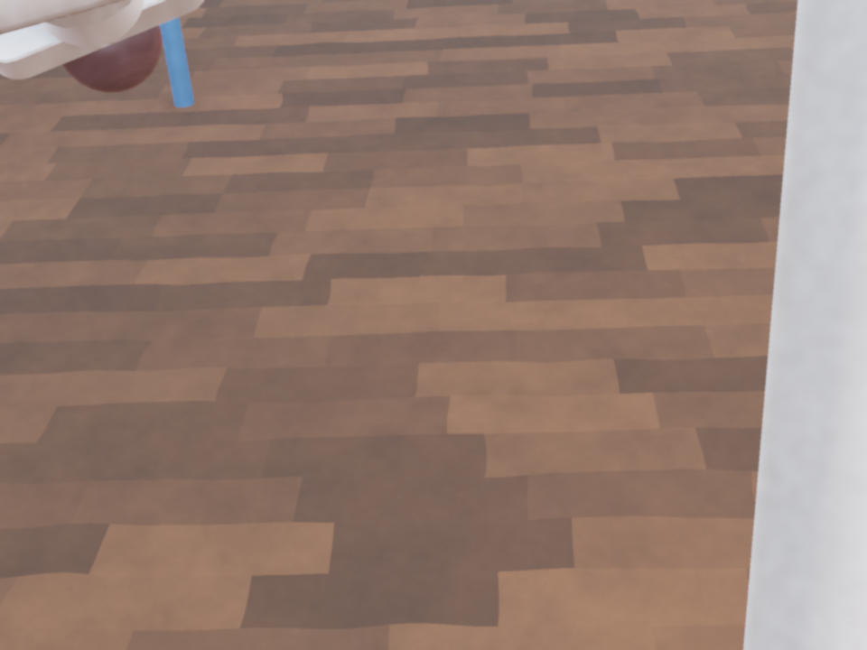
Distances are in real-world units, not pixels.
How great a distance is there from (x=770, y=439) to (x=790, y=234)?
8.0cm

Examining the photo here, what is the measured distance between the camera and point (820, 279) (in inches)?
13.86

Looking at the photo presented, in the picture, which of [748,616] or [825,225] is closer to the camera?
[825,225]

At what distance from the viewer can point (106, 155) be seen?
5.019 ft

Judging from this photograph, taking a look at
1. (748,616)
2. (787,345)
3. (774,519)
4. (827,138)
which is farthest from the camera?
(748,616)

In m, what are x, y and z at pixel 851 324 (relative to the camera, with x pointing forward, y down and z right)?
(0.350, 0.000, 0.125)

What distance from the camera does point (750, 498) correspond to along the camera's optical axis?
0.897 metres

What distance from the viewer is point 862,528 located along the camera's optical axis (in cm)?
38.2

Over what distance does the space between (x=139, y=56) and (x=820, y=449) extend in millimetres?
509

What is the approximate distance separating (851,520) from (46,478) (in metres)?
0.745

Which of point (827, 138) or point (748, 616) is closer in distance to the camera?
point (827, 138)

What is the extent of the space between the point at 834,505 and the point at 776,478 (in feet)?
0.079

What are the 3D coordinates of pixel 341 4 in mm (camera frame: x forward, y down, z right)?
(2031, -560, -160)

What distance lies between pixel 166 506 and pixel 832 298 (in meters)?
0.685

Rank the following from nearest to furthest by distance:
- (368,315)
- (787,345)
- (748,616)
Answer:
(787,345), (748,616), (368,315)

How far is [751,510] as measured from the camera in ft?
2.906

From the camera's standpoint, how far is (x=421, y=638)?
797 millimetres

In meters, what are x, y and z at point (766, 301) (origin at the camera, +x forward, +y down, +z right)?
(1.135, -0.023, 0.324)

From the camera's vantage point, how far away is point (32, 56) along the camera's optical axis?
64.4 centimetres

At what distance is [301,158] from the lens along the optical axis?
4.876 feet

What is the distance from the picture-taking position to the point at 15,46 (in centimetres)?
63.7

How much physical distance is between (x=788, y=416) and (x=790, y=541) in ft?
0.164
